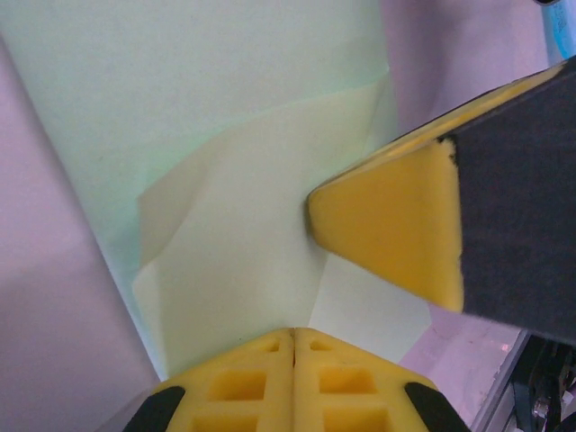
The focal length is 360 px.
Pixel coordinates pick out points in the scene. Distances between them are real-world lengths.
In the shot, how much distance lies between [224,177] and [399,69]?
0.247 feet

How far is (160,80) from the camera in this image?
67mm

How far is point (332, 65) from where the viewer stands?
0.317 ft

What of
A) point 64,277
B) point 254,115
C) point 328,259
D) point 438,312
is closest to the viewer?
point 64,277

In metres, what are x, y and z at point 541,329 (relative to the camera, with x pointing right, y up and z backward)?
(0.048, -0.022, -0.067)

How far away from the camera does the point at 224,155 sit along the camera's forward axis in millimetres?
78

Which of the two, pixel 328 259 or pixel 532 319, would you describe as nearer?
pixel 532 319

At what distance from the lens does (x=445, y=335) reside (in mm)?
159

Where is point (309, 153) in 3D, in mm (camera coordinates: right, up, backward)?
(5, 16, -94)

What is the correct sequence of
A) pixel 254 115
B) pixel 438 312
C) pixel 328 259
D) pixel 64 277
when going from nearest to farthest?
pixel 64 277, pixel 254 115, pixel 328 259, pixel 438 312

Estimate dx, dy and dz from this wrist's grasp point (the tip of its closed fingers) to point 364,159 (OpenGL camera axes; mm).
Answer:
(20, 50, -5)

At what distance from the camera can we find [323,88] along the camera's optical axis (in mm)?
95

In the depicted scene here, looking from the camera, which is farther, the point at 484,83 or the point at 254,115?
the point at 484,83

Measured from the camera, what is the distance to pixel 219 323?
0.081 metres

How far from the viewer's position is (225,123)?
7.7 cm

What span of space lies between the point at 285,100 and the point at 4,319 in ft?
0.231

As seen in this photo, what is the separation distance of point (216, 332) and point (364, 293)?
5.5 cm

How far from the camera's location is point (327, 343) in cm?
8.1

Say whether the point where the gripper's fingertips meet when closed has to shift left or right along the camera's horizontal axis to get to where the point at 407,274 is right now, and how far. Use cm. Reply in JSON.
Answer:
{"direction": "right", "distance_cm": 2.3}

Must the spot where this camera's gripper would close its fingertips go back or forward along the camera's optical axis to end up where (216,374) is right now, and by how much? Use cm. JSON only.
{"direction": "back", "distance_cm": 2.5}

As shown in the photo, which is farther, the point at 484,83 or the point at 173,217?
the point at 484,83

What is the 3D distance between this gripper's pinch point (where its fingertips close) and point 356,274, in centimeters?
3.2

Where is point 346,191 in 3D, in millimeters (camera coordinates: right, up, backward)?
(13, 5, -80)

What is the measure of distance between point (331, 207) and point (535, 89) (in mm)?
45

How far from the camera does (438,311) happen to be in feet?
0.499
